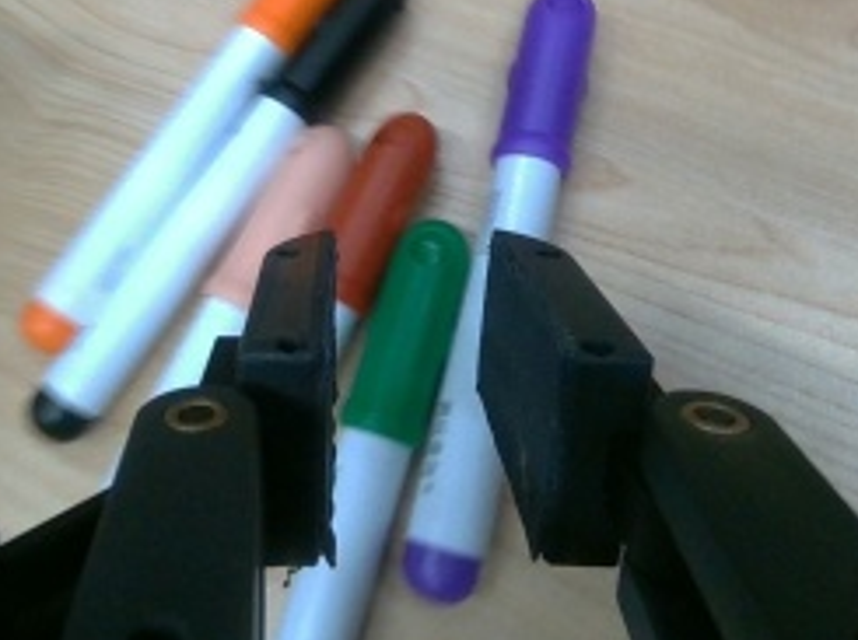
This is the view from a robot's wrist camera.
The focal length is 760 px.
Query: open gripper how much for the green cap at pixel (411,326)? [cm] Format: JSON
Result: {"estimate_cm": 1.7}
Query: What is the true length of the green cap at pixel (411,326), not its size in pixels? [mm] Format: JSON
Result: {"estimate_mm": 44}
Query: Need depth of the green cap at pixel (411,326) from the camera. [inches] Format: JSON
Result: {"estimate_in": 6.0}
